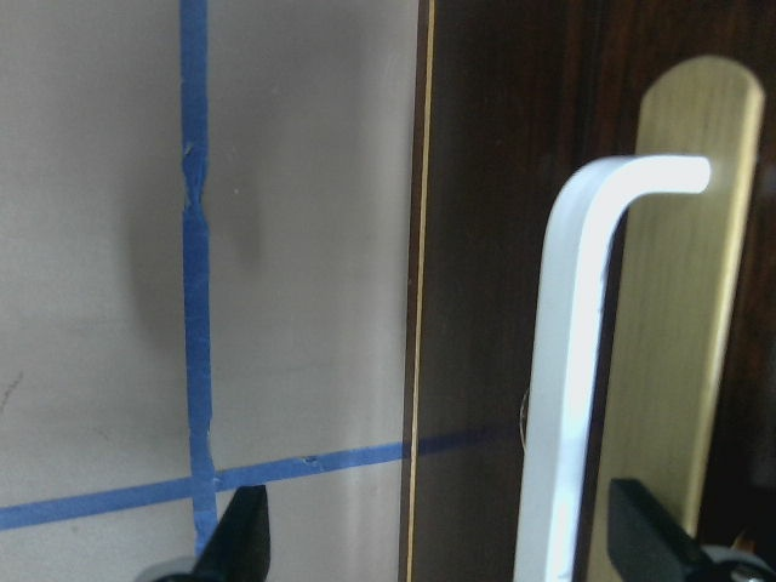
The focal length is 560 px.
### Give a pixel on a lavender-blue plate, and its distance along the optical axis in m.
Not in this picture.

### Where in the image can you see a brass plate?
(690,302)

